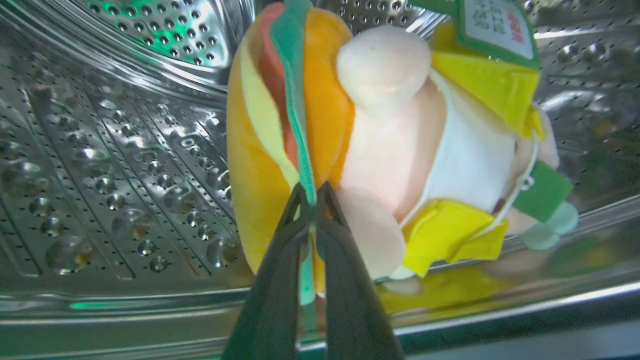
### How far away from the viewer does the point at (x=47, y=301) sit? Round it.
roughly 10 cm

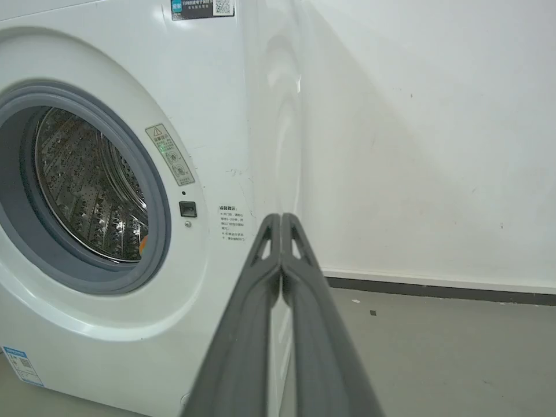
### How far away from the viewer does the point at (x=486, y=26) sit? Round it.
roughly 63 cm

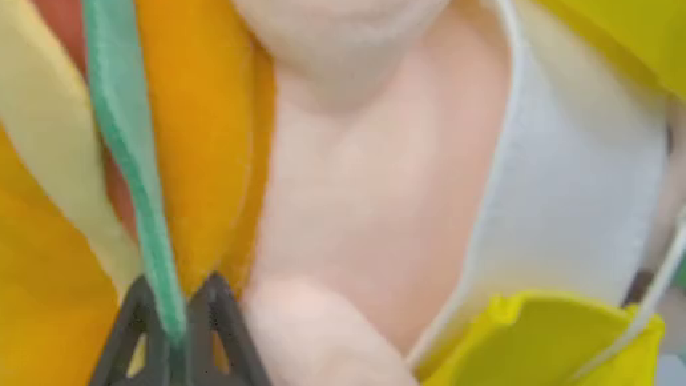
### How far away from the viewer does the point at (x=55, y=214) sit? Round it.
roughly 9 cm

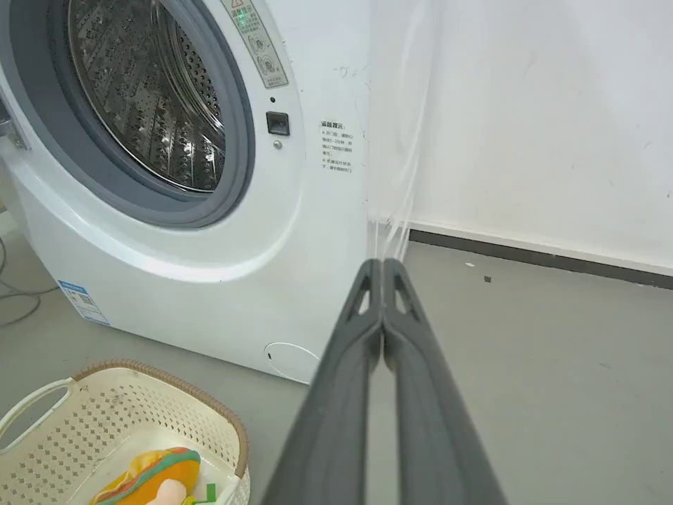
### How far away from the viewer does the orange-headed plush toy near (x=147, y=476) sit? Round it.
roughly 46 cm

